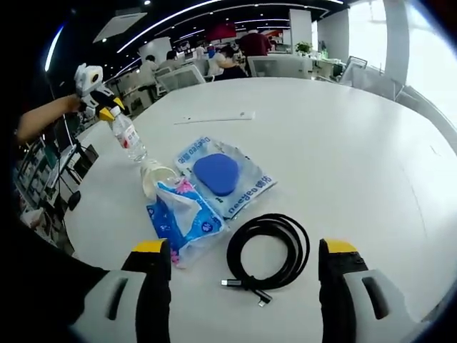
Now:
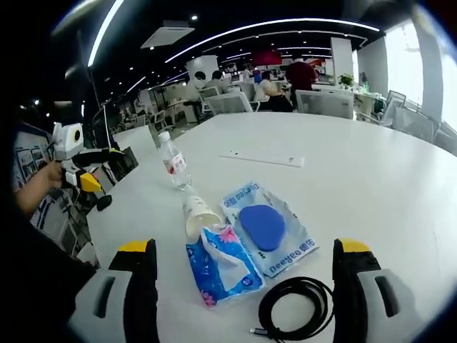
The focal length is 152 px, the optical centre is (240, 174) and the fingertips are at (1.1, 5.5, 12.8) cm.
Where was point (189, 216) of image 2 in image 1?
[145, 176]
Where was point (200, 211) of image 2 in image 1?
[154, 167]
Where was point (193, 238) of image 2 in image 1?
[151, 198]
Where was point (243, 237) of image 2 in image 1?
[200, 187]
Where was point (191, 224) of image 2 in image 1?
[148, 184]
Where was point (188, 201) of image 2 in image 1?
[144, 165]
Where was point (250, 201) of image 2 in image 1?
[202, 153]
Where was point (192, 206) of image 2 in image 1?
[146, 166]
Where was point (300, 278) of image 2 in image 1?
[264, 217]
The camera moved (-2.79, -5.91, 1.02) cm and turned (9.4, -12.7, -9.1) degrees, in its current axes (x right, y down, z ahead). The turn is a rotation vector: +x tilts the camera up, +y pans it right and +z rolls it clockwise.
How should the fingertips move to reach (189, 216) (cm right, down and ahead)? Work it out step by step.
In image 1: (145, 176)
Lens distortion: too large to triangulate
Depth ≈ 26.6 cm
Right of the camera ≈ -9.6 cm
Down from the camera ≈ 7.7 cm
From the fingertips = (right, down, depth) - fingertips = (-9.6, 7.7, 26.6) - (1.1, 5.5, 12.8) = (-10.7, 2.2, 13.8) cm
Would closing now pinch that exact spot? no
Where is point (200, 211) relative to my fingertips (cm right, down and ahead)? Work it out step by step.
In image 1: (154, 167)
Lens distortion: too large to triangulate
Depth ≈ 28.0 cm
Right of the camera ≈ -7.8 cm
Down from the camera ≈ 7.0 cm
From the fingertips = (right, down, depth) - fingertips = (-7.8, 7.0, 28.0) - (1.1, 5.5, 12.8) = (-8.9, 1.5, 15.2) cm
Would closing now pinch that exact spot? no
